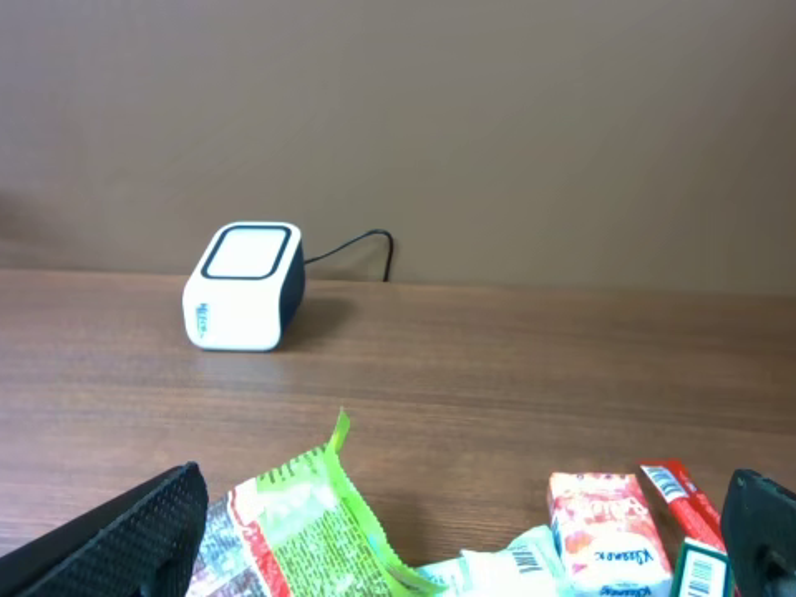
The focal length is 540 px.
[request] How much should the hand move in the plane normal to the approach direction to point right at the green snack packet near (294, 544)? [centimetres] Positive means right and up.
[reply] -7.7, -13.0
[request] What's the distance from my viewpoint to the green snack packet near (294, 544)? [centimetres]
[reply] 24.1
